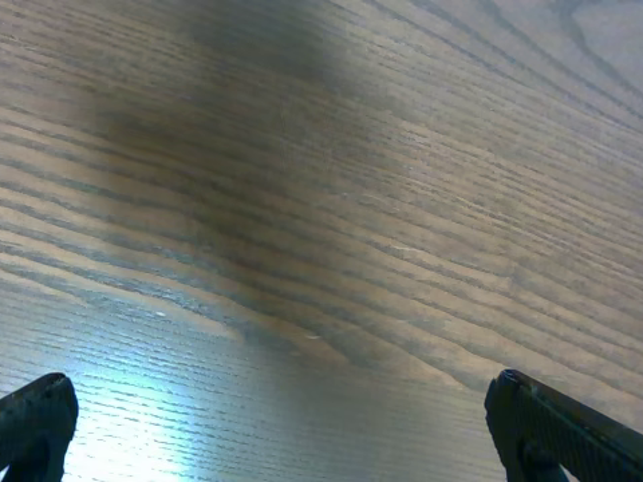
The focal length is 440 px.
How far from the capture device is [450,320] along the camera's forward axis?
26.1 centimetres

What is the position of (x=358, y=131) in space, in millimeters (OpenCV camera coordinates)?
(20, -61, 247)

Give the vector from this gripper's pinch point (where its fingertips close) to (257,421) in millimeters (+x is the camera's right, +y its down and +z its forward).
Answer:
(-24, 60, 128)

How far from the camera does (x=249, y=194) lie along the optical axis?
0.23 meters

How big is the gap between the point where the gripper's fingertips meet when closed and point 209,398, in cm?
13.8

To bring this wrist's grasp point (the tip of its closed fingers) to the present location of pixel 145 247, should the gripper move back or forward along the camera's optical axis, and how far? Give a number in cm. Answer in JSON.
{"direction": "forward", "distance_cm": 11.4}

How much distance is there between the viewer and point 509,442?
0.297ft

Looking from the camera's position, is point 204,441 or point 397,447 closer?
point 204,441

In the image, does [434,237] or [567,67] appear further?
[567,67]

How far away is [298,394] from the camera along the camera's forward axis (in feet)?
0.76

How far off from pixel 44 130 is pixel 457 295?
23.7cm

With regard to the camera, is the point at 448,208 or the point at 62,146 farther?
the point at 448,208

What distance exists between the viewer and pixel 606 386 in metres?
0.30

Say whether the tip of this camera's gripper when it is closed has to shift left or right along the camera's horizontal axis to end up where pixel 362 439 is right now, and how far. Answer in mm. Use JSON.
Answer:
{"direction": "right", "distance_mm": 31}

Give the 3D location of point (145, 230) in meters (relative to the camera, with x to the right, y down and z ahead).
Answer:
(-0.087, -0.005, 0.209)

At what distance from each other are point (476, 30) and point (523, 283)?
0.16m

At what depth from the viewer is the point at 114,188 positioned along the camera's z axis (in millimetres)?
205

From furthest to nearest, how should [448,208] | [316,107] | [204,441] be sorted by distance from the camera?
1. [448,208]
2. [316,107]
3. [204,441]

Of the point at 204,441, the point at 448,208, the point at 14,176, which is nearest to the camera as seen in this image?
the point at 14,176

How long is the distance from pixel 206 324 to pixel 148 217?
0.06 meters

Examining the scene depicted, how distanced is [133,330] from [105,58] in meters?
0.14

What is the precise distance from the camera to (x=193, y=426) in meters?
0.21

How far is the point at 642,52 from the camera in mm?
318

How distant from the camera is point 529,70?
0.29 m

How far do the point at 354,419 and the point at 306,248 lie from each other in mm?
98

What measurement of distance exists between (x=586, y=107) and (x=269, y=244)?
23.2 centimetres

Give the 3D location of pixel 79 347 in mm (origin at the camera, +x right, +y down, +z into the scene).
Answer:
(-115, 51, 197)
